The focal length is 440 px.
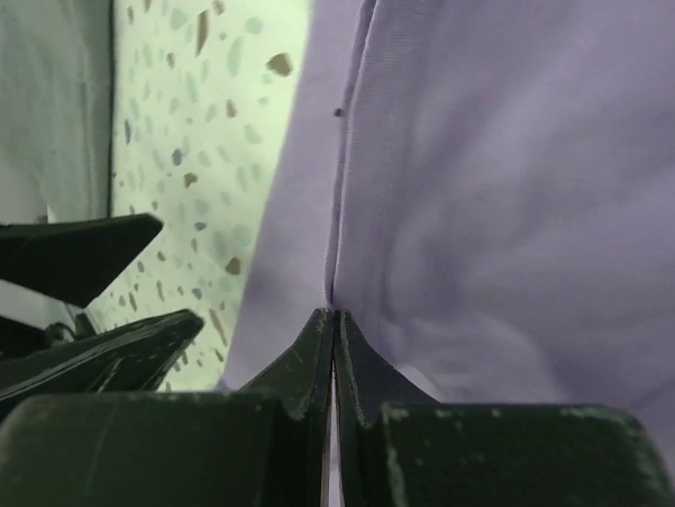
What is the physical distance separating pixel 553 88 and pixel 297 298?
0.16 meters

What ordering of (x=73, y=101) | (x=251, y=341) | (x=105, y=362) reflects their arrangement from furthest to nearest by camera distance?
(x=73, y=101) → (x=251, y=341) → (x=105, y=362)

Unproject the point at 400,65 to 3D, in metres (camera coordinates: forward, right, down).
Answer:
(0.163, 0.023, -0.069)

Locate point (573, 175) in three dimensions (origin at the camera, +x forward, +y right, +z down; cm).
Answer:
(13.4, 7.2, -2.4)

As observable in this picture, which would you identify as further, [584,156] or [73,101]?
[73,101]

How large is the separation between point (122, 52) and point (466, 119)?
1.032ft

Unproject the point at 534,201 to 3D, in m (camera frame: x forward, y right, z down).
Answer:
(0.144, 0.064, -0.017)

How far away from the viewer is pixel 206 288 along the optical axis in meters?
0.34

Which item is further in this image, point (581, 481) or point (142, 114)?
point (142, 114)

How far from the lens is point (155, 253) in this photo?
1.275 feet

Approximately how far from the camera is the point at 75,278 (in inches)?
10.26

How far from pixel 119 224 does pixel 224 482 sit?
0.26 meters

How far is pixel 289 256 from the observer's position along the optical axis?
24.7 centimetres

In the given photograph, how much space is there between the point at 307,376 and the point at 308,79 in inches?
6.31

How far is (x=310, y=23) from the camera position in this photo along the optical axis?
199mm

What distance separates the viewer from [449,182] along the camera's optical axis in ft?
0.54

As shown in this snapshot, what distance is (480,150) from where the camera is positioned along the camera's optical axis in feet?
0.50

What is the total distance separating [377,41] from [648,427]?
157 millimetres

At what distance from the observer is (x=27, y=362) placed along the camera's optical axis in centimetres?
17.3

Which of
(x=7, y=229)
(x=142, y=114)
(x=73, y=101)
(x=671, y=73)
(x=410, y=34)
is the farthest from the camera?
(x=73, y=101)

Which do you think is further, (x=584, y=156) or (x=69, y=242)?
(x=69, y=242)

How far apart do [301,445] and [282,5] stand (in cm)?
22.1

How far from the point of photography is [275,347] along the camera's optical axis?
0.28m
